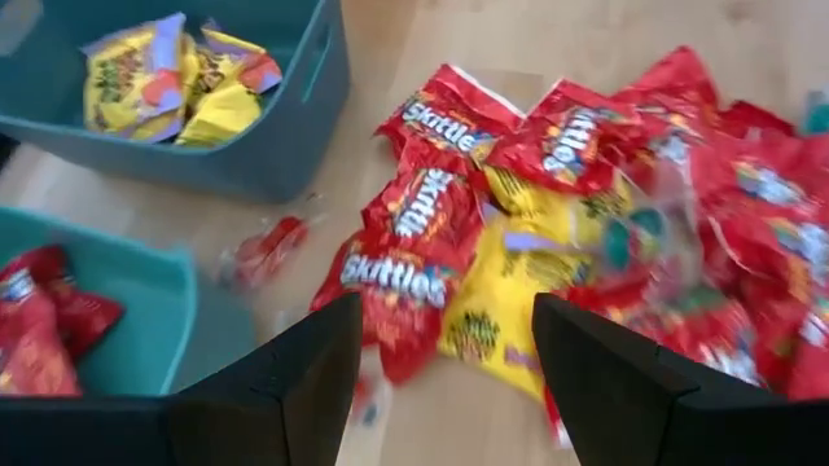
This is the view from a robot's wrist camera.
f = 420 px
side shift to align with the yellow packet located at <499, 304> (m; use signs: + is left) = -0.029
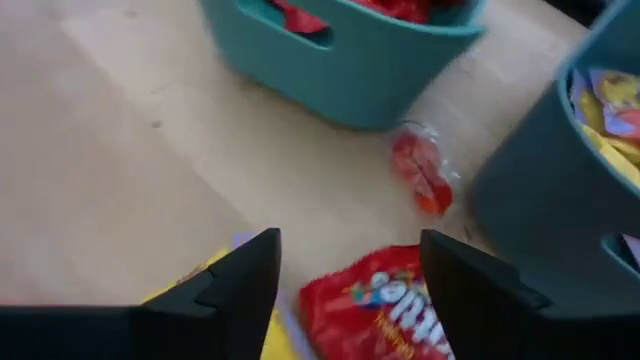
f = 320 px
side shift to align with the red packet located at <385, 298> (m; use signs: + is left) = -0.014
